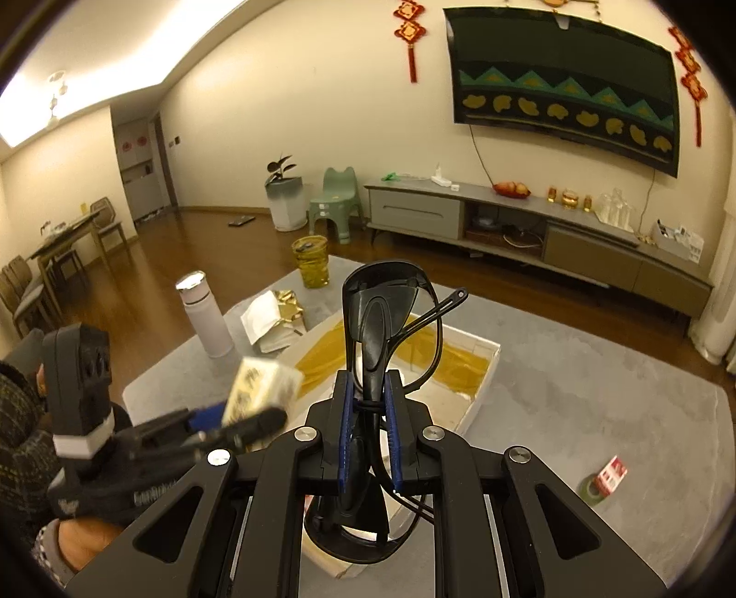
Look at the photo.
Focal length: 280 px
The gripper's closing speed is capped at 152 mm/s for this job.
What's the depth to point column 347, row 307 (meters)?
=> 0.143 m.
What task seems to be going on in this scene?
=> Handheld grippers seem to be handling items around an open box on a coffee table.
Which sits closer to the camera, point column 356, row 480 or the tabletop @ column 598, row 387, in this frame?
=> Point column 356, row 480.
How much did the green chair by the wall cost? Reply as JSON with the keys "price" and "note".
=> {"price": null, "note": "The photo can't show what the chair cost."}
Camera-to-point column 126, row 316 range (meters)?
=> 1.574 m.
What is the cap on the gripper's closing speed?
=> 152 mm/s
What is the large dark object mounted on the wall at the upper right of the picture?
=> A television
